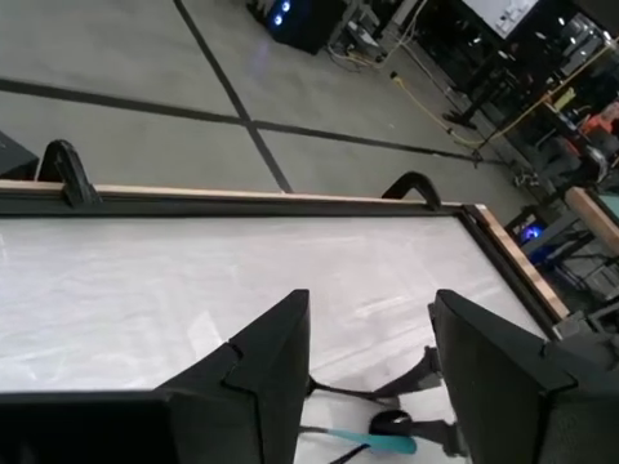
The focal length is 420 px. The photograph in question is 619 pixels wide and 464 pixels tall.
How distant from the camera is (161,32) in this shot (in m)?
2.482

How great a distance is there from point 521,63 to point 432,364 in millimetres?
4405

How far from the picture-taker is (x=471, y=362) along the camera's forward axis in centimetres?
8.0

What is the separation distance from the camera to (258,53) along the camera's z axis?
3050 mm

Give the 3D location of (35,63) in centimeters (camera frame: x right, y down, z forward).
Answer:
(-111.4, -68.5, 176.3)

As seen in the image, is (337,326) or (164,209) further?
(337,326)

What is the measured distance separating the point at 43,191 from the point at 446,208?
2.228ft

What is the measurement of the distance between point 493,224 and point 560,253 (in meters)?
2.223

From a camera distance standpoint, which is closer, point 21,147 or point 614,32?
point 21,147

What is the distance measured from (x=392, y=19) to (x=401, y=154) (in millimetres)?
2353

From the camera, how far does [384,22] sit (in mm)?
4665

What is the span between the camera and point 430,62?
5402 mm

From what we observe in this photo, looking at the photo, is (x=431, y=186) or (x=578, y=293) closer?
(x=431, y=186)

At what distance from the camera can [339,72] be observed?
370.8 centimetres

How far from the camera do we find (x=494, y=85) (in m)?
4.562

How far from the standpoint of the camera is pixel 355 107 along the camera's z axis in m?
3.348

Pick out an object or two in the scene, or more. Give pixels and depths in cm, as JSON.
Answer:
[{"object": "teal-blue handle", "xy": [384, 442], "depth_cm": 38.9}, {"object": "pale table", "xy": [111, 284], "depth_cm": 36.3}]

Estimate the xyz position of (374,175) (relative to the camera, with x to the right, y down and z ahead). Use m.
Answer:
(0.435, -0.371, 2.758)
